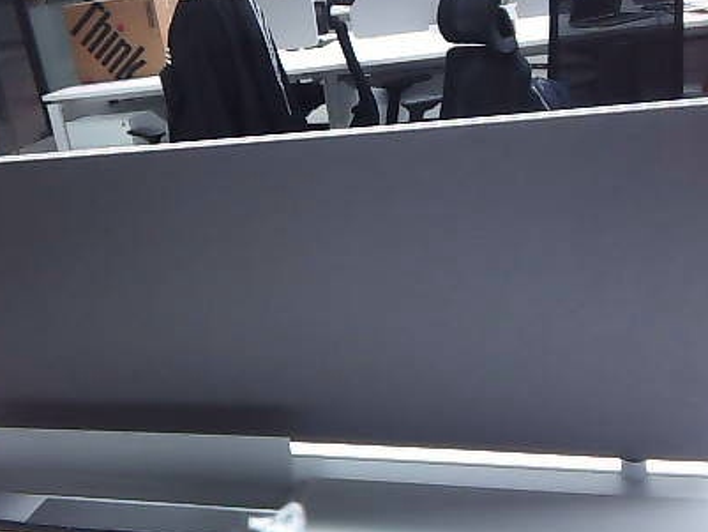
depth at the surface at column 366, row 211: 709 millimetres
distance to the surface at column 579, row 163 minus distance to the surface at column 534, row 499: -103 millimetres
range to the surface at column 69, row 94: 4174 millimetres
